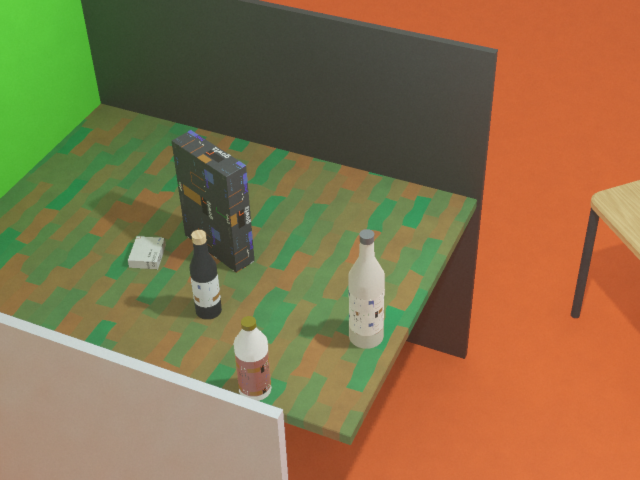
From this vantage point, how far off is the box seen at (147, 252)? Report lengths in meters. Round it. 2.5 metres.
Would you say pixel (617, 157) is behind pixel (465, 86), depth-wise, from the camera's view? Yes.
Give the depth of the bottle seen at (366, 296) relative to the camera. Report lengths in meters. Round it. 2.2 metres.
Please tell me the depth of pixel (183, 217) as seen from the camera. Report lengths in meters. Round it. 2.6 metres.
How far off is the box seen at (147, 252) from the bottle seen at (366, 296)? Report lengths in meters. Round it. 0.6 metres.
